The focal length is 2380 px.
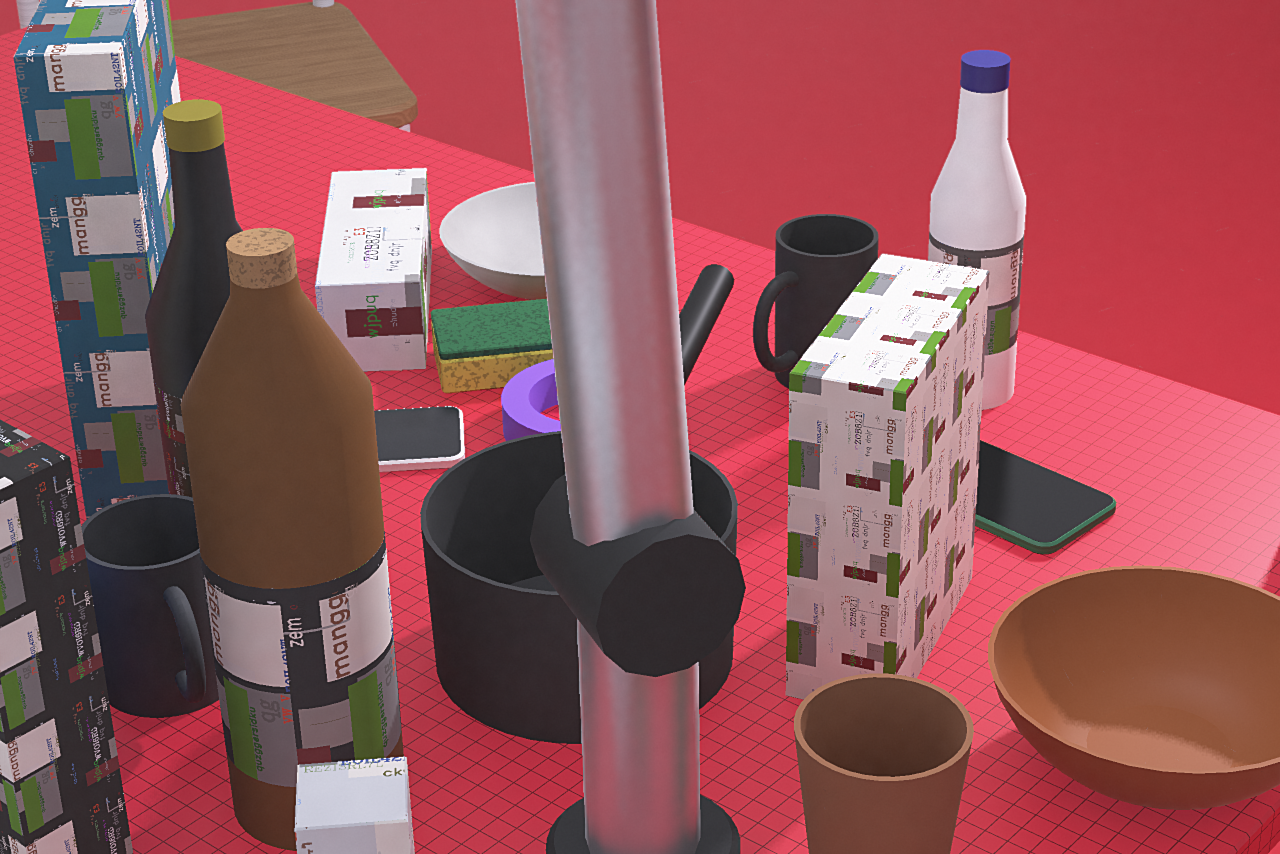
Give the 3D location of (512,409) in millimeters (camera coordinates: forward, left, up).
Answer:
(1518, 81, 11)

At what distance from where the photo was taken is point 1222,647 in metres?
1.269

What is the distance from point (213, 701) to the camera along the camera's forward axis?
1.287 meters

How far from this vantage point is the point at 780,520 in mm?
1439

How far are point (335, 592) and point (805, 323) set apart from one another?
52.7 centimetres

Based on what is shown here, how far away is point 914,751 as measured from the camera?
3.651 ft

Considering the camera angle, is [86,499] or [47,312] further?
[47,312]

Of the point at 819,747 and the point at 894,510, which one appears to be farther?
the point at 894,510

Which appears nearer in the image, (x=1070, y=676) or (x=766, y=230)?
(x=1070, y=676)

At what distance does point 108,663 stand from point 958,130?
2.011 ft

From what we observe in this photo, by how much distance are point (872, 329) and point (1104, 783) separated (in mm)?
256

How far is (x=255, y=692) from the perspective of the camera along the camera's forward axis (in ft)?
3.723

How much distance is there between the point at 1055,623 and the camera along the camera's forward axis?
4.168 ft

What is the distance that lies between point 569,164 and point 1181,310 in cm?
254.6

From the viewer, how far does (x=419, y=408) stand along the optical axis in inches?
61.19

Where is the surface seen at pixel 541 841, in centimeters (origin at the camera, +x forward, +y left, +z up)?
(118.0, 4.9, -20.5)

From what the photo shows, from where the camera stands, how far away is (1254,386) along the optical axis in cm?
314.9
